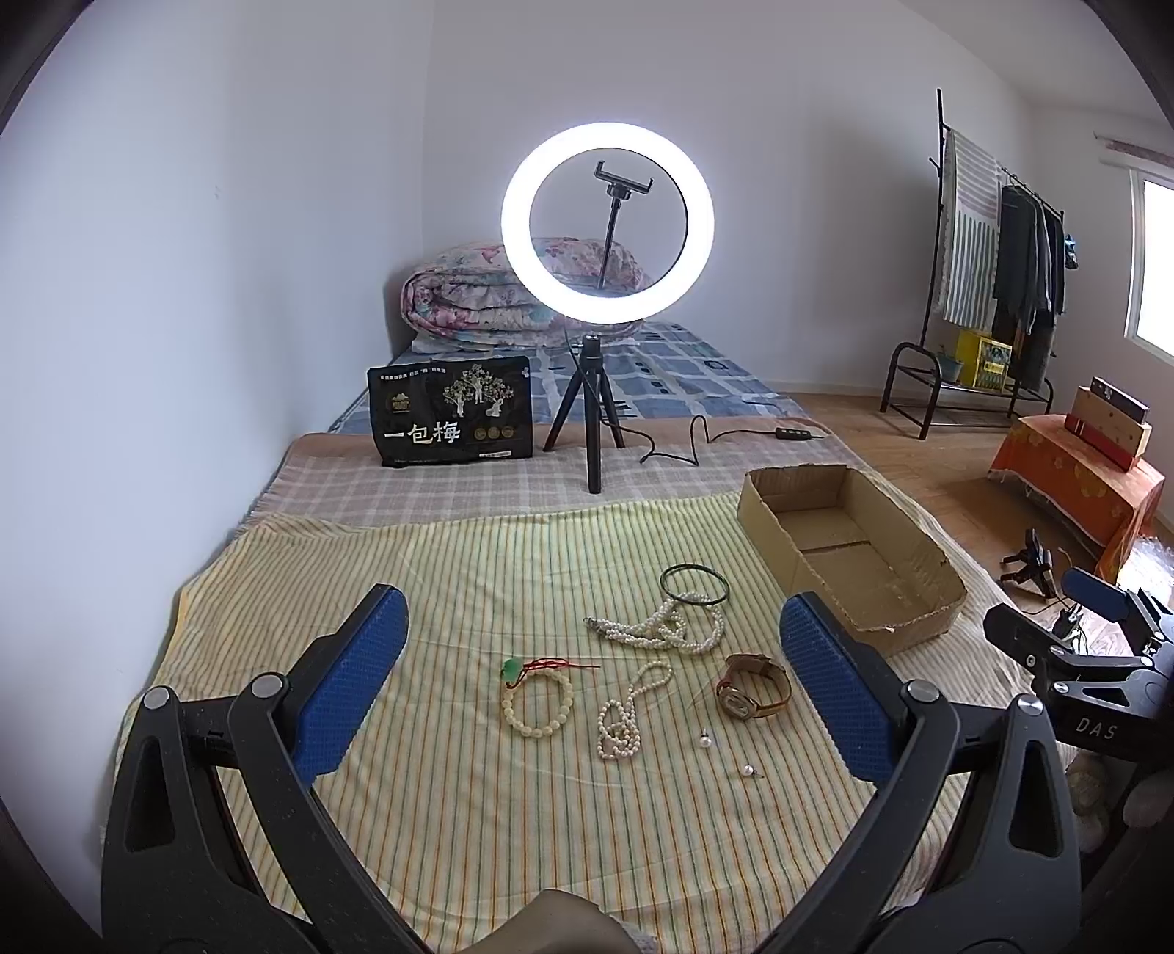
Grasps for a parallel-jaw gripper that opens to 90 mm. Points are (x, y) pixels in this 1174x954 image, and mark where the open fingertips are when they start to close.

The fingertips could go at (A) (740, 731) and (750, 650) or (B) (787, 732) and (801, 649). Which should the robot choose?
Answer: A

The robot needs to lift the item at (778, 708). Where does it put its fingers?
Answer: [[706, 676], [798, 701]]

